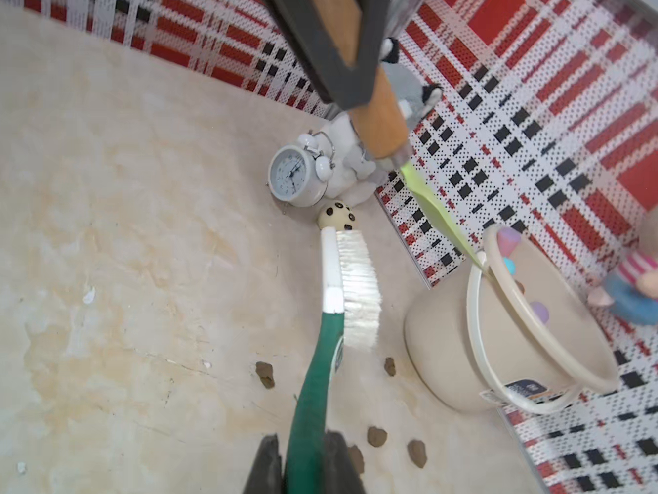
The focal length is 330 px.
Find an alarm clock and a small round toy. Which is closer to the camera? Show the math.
Alarm clock: at (301, 163), depth ≈ 47.2 cm
Small round toy: at (337, 217), depth ≈ 51.9 cm
Depths: 47.2 < 51.9
Closer: alarm clock
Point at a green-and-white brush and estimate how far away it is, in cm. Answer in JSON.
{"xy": [350, 287], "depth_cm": 16.2}
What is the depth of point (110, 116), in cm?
42.6
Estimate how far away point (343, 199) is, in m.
0.610
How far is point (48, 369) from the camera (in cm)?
25.3
